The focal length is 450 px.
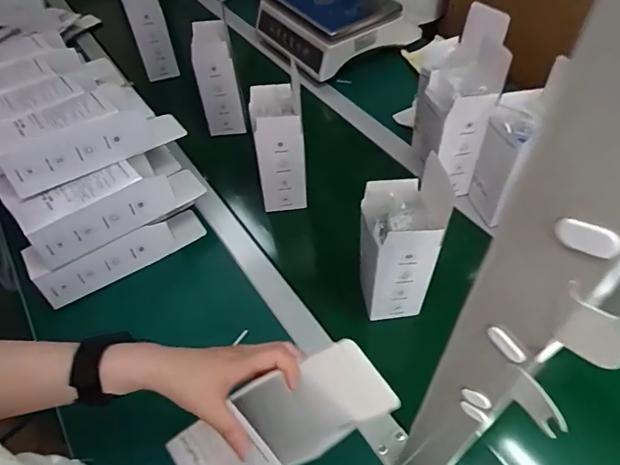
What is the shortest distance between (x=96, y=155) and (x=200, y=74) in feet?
0.858

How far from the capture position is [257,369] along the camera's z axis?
0.366m

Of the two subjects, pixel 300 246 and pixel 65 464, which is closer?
pixel 65 464

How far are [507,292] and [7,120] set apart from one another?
2.180ft

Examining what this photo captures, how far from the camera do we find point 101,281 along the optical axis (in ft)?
2.187

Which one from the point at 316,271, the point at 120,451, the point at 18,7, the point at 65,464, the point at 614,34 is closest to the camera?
the point at 614,34

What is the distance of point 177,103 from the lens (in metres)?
1.046

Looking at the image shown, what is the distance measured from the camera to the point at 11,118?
60.3cm

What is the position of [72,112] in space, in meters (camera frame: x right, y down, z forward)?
(-0.320, -0.162, 0.604)

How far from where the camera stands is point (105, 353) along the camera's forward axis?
383 millimetres

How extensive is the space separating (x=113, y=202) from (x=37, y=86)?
8.53 inches

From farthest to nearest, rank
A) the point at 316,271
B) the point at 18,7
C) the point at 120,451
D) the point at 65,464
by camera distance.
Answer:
the point at 18,7 > the point at 316,271 > the point at 120,451 > the point at 65,464

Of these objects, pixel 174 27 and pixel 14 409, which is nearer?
pixel 14 409

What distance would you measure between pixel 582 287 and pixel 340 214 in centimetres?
95.1

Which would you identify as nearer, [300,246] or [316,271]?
[316,271]

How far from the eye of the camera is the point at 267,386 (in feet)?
1.458

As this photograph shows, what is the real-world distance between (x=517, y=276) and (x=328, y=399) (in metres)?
0.271

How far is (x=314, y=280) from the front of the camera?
84.3 centimetres

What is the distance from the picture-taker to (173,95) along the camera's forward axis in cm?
103.9

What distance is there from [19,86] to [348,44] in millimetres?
605

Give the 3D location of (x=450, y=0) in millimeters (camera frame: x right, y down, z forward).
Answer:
(348, -574, 1108)

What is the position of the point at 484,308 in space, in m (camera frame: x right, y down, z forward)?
(0.078, 0.034, 0.200)

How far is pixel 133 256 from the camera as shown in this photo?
67.1 cm
